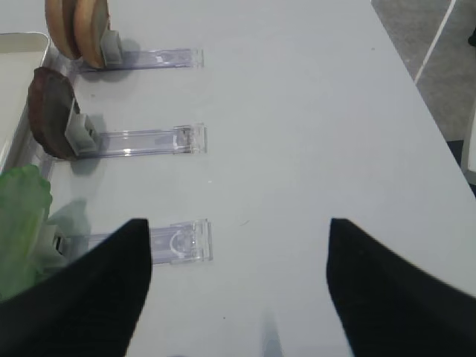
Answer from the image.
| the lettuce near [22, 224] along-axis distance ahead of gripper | 14.4 centimetres |
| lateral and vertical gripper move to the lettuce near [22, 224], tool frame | 16.7 centimetres to the left and 7.7 centimetres down |
